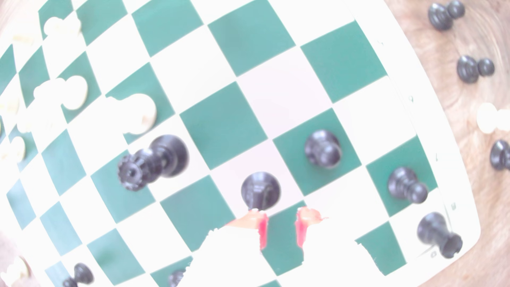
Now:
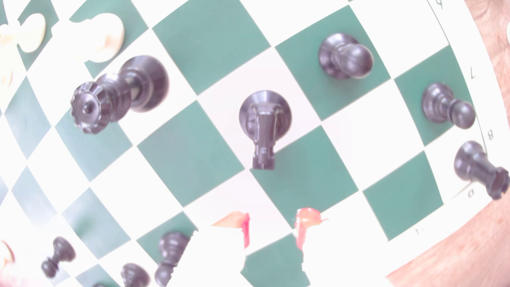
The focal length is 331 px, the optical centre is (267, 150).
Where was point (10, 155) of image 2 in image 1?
[43, 188]
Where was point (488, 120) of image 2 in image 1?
[450, 195]
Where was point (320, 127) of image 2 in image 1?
[303, 201]
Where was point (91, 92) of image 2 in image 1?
[135, 162]
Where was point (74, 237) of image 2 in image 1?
[95, 264]
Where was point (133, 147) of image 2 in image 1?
[156, 202]
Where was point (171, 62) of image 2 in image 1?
[192, 143]
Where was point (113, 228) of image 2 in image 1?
[132, 263]
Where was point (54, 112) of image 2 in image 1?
[90, 163]
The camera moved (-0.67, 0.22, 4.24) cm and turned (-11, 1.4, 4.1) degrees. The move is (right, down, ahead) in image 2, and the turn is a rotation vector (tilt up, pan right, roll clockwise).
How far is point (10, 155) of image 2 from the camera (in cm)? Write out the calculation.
In image 1: (43, 188)
Lens distortion: too large to triangulate
Estimated depth ≈ 14.0 cm
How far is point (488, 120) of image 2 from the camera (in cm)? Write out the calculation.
In image 1: (450, 195)
Lens distortion: too large to triangulate
Estimated depth ≈ 13.4 cm
